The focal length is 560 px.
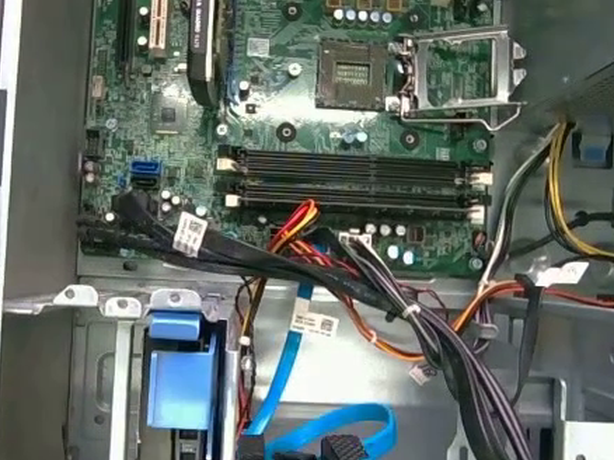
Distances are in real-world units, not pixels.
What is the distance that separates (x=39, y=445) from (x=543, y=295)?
0.846 ft

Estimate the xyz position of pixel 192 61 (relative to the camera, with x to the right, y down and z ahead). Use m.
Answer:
(-0.055, -0.081, 0.266)

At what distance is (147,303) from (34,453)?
0.133 m

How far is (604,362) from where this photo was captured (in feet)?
0.755

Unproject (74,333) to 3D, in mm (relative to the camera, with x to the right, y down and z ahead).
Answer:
(-142, 63, 329)

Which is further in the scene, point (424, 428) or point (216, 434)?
point (424, 428)

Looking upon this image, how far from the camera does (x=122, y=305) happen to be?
0.185m

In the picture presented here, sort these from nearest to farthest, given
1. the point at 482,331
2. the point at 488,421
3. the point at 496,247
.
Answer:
the point at 488,421
the point at 482,331
the point at 496,247

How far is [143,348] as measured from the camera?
0.624 feet

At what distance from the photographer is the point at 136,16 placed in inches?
12.89

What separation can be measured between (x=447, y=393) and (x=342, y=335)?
0.248ft

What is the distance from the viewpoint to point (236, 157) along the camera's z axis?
319 mm

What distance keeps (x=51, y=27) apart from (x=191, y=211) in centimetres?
12.4

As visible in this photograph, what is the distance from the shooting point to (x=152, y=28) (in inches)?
12.54

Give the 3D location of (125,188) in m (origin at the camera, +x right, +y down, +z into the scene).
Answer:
(-0.108, -0.025, 0.323)

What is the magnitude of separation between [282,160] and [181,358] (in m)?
0.166

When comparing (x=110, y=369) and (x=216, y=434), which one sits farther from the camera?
(x=110, y=369)

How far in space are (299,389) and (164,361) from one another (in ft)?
0.566

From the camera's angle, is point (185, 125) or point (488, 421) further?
point (185, 125)

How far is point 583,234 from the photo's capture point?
0.361 m

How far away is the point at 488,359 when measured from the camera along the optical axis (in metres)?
0.315

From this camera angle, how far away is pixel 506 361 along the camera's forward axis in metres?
0.303

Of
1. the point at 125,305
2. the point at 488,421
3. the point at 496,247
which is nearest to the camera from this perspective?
the point at 125,305
